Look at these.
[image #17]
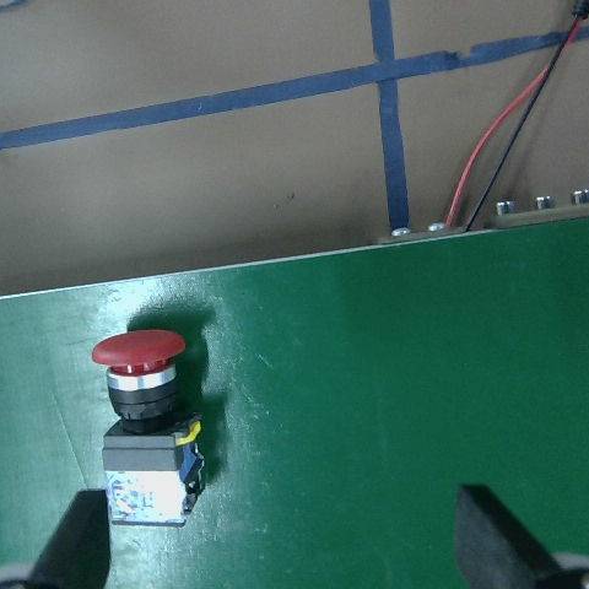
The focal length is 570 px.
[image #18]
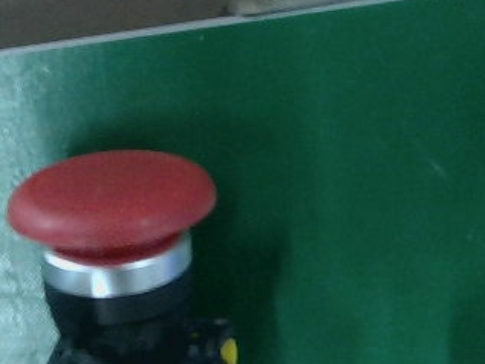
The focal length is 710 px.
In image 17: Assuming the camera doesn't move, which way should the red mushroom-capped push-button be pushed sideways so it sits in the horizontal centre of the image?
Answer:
right
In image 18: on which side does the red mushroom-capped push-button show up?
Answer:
left
